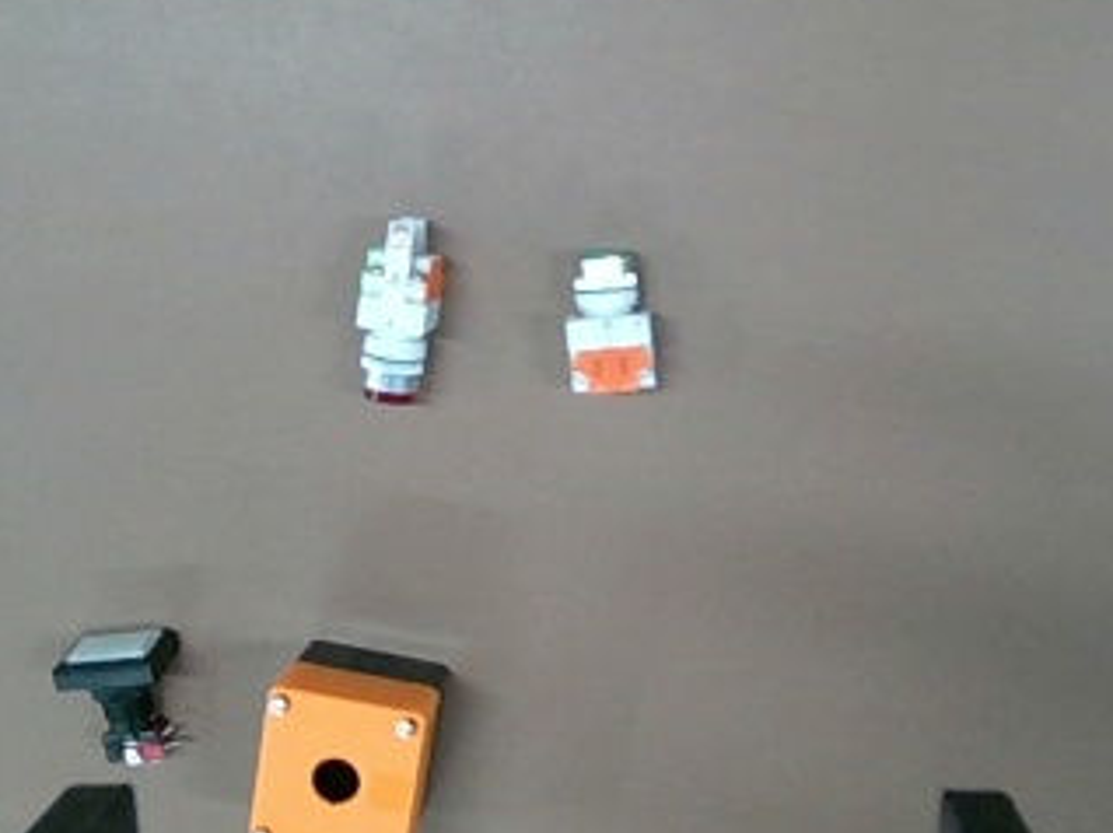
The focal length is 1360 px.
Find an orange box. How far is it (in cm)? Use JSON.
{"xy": [351, 715], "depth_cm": 60.2}
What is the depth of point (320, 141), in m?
0.63
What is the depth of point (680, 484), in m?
0.64
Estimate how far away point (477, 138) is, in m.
0.63
